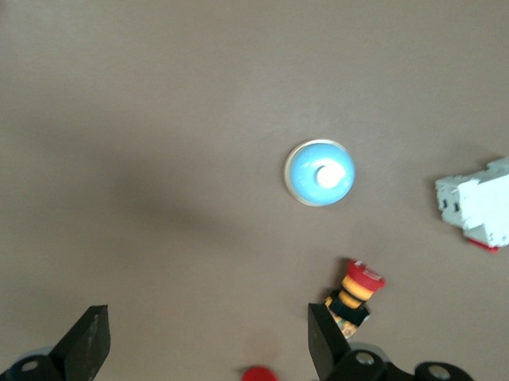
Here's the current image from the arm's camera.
left or right: which way does the red push button go to reach the white breaker? right
In this photo, which way must the red push button travel vertically to reach the white breaker: up or down? up
Does a 200 millimetres forward stroke of the gripper carry the fingertips past the white breaker? Write 1 for yes and 0 for no. 1
Can you tell me whether moving the gripper 97 millimetres forward would bring its fingertips beyond the red push button? Write 1 for yes and 0 for no. 0
